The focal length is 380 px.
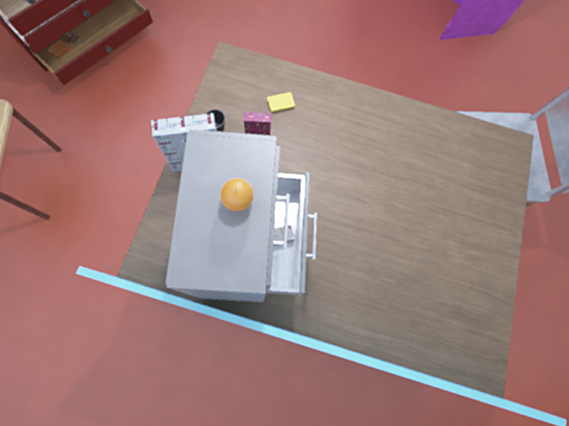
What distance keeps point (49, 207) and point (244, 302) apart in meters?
1.31

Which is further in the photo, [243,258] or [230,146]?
[230,146]

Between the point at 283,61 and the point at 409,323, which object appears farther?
the point at 283,61

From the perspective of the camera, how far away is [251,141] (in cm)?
95.2

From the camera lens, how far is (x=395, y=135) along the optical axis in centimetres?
154.2

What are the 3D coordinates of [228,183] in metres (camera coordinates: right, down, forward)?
(-0.125, -0.066, 0.852)

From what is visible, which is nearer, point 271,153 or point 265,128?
point 271,153

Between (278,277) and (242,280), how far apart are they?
337mm

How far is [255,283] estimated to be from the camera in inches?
33.89

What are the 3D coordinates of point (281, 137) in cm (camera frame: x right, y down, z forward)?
(-1.2, -29.9, 150.7)

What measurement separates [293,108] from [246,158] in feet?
2.23

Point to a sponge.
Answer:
(280,102)

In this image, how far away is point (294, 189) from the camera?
1.26 metres

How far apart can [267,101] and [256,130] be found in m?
0.22

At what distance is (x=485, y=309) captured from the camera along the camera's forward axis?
4.516ft

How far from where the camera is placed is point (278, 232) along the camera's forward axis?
1185 millimetres

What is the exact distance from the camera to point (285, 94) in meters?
1.53

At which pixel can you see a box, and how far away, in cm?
[257,123], 133.8 cm

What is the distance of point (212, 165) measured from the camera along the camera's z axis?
92.9 centimetres
